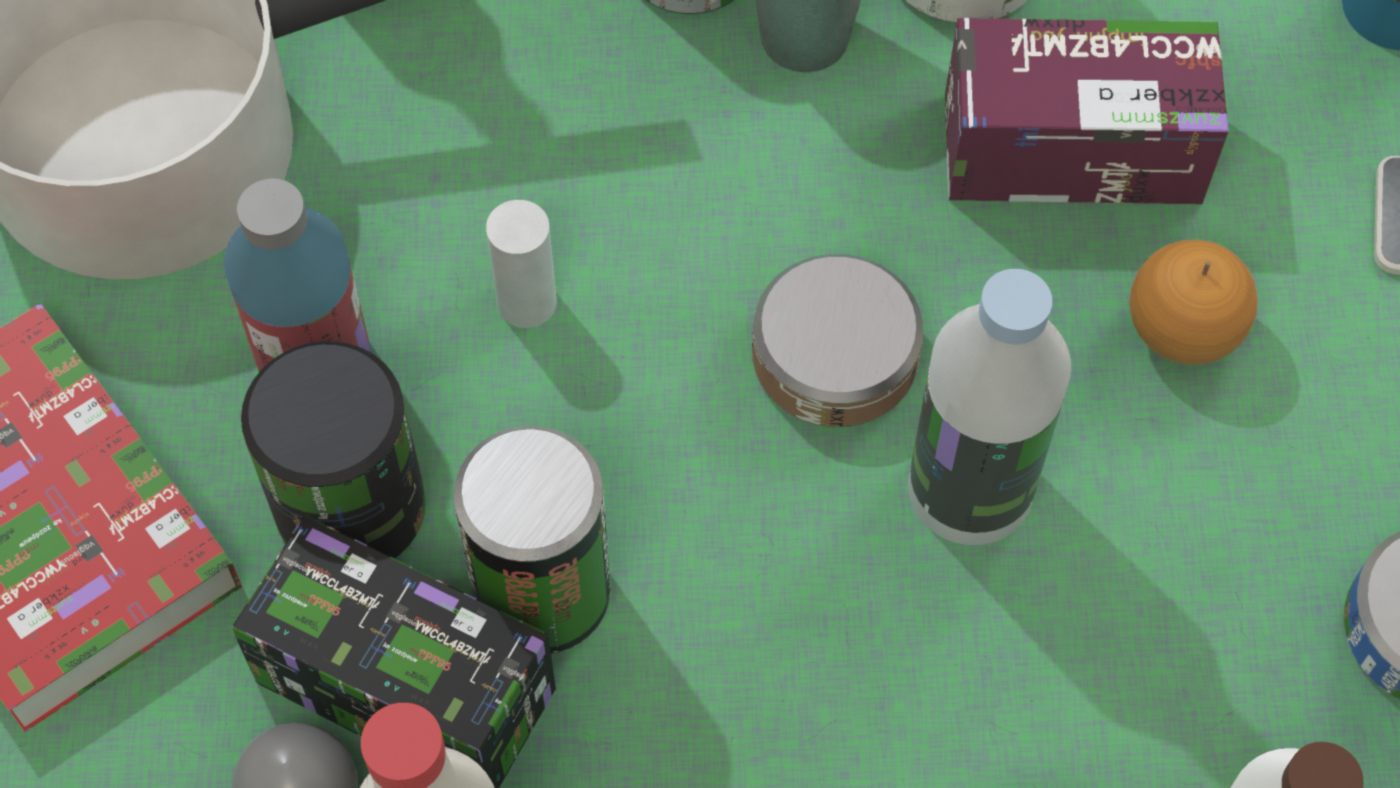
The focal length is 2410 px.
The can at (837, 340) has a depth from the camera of 119.7 cm.
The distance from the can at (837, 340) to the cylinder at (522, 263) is 16.0 cm.
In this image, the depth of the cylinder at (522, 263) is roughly 118.2 cm.
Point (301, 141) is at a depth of 129.1 cm.
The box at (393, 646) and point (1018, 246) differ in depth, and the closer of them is the box at (393, 646).
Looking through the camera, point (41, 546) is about 115.0 cm away.
